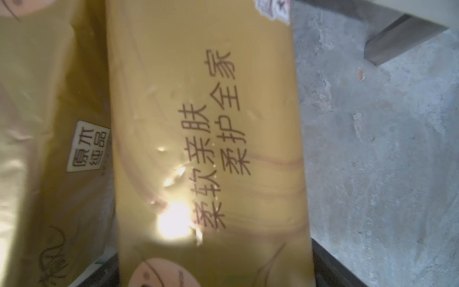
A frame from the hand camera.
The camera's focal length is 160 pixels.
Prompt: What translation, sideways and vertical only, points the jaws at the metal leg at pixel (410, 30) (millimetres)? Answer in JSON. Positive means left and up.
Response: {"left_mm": -131, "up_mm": 109}

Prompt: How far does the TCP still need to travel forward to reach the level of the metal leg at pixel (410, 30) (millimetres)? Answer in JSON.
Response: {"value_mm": 76}

